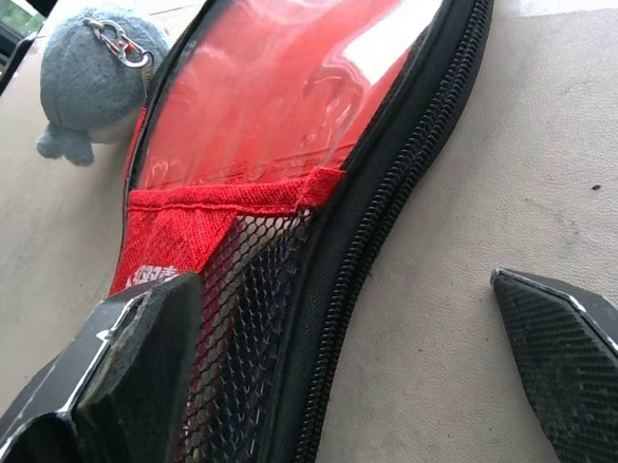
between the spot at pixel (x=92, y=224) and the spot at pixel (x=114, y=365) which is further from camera the spot at pixel (x=92, y=224)
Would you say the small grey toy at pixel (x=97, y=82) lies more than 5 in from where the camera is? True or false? true
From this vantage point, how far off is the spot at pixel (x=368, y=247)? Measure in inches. 4 in
